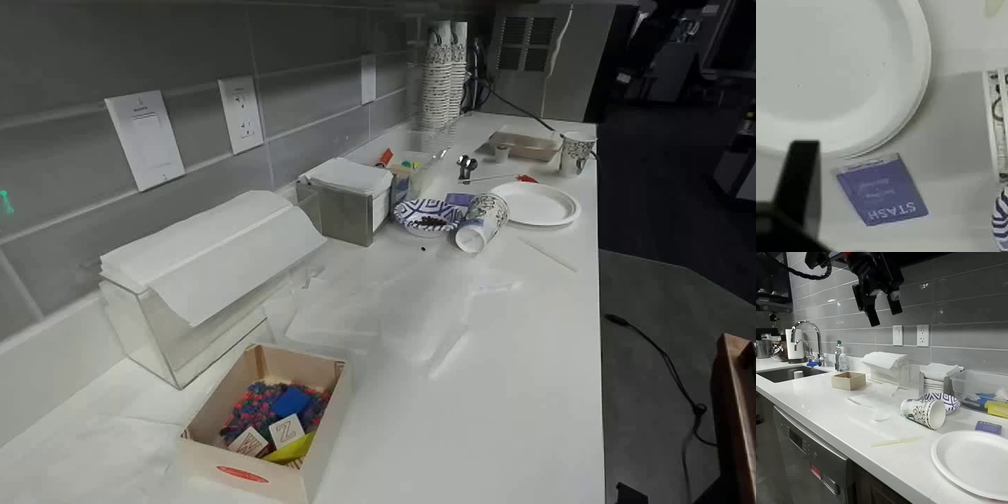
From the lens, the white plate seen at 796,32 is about 510 mm away.
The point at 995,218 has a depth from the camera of 531 mm.
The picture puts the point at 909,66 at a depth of 493 mm.
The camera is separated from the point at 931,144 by 549 mm.
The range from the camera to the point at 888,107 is 518 mm.
